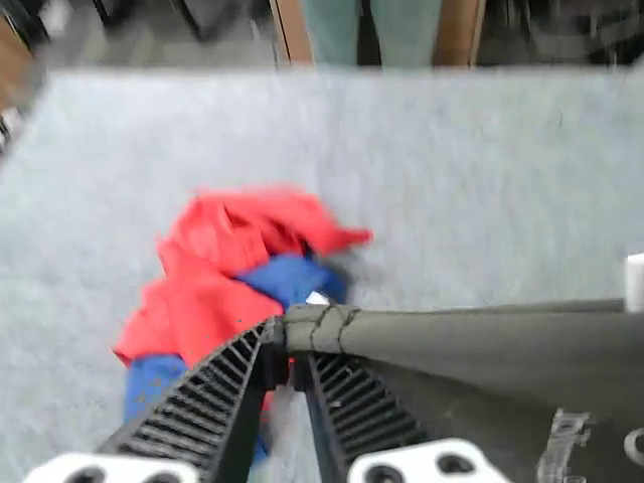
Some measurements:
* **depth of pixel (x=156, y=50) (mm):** 1802
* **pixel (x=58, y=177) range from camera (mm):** 529
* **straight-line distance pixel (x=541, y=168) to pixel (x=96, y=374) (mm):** 442
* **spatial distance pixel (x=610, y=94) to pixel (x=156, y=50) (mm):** 1724
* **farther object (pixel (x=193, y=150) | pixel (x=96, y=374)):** pixel (x=193, y=150)
